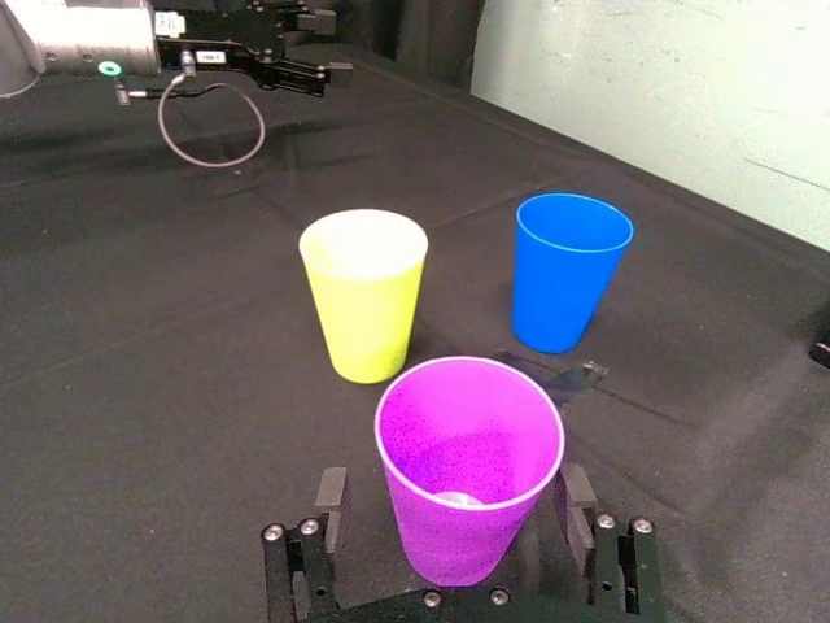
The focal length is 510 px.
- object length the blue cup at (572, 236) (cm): 9.4
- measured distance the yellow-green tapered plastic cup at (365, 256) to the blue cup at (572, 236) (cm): 13.1
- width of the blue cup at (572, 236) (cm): 5.4
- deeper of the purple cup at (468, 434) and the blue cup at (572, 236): blue cup
